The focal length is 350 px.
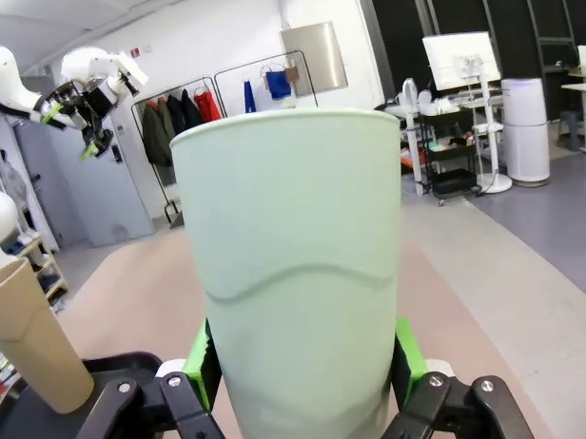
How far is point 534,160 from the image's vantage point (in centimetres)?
226.8

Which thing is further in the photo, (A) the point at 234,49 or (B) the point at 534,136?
(A) the point at 234,49

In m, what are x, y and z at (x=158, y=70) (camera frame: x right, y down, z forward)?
(-1.457, -1.639, 3.359)

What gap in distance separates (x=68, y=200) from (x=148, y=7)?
2369 mm

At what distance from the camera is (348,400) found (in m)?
0.099

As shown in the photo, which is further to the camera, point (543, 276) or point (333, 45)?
point (333, 45)

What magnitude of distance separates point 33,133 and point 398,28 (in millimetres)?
4320

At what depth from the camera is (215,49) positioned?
10.896ft

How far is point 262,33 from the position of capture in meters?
3.295

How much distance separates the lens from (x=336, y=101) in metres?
3.586

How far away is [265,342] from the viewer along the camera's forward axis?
0.093m

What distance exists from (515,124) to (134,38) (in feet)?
12.595

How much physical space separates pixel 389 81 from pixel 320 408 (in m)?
3.919

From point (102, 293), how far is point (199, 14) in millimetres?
3603

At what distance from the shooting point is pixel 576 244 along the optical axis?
4.967ft

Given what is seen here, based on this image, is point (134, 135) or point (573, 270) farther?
point (134, 135)

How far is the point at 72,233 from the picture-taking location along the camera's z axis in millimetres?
3608

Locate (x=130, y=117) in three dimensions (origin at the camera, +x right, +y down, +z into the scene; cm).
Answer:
(-167.1, -107.4, 322.3)

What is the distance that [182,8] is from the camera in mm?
3153

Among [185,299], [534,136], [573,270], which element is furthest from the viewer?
[534,136]

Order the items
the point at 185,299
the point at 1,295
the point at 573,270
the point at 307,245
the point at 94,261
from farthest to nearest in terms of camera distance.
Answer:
the point at 94,261
the point at 573,270
the point at 185,299
the point at 1,295
the point at 307,245

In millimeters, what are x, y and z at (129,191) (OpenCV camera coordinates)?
(-1649, -296, 3242)

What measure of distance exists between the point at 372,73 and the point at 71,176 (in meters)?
3.433
